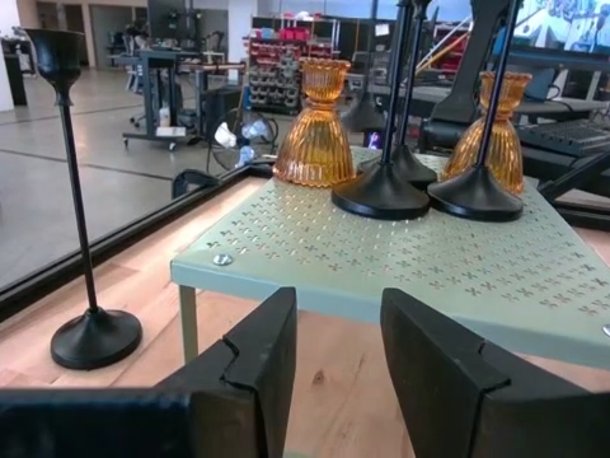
What's the camera's distance to the surface at column 594, row 224, in cm? Leave out the unit.
Answer: 71.3
How much extra distance from the camera does the surface at column 234, row 314 have compared with the surface at column 399, row 284, in cm? Leave out the unit.
Answer: 19.1
i need the depth for the surface at column 183, row 316
[cm] Leave out the unit.
Answer: 22.3
